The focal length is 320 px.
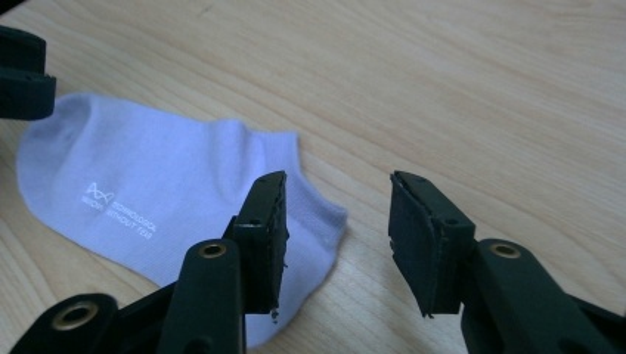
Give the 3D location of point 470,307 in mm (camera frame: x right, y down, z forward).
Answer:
(34, 28, 69)

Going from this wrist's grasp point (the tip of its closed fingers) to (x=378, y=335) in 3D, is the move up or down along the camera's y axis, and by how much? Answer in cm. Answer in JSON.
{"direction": "down", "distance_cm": 5.1}

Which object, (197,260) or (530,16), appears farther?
(530,16)

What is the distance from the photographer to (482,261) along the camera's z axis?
65mm

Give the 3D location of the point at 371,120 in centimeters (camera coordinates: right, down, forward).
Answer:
(3.0, -2.9, 16.6)

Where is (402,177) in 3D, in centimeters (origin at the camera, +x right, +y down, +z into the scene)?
(2.6, 0.0, 9.4)

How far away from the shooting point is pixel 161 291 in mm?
65

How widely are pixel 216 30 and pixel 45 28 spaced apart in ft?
0.497

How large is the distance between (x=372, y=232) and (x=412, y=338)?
0.042 meters

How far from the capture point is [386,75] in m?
0.180

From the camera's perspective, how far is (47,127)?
7.07 inches

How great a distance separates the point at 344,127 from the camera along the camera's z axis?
0.542 ft

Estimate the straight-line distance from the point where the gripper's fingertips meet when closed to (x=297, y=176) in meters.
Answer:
0.034

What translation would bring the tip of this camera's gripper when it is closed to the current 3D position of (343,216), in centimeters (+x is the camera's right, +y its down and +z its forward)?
(0.3, 0.9, 1.5)

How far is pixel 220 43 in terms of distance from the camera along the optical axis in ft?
0.707

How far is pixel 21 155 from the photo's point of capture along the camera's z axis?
17.2 centimetres

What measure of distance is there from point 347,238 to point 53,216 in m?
0.141

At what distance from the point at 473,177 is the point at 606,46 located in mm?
113

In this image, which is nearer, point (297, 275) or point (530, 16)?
point (297, 275)

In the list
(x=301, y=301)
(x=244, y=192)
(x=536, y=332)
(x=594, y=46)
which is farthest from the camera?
(x=594, y=46)

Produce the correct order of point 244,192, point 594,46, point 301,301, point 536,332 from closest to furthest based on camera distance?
1. point 536,332
2. point 301,301
3. point 244,192
4. point 594,46

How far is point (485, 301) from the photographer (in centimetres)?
6.4

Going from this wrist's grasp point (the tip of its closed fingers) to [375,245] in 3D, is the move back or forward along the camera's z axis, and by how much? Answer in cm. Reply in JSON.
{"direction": "forward", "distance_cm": 2.0}

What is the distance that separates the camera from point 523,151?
14.5cm

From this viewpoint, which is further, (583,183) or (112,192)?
(112,192)

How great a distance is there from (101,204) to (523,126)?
206 mm

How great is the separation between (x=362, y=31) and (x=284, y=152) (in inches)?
4.12
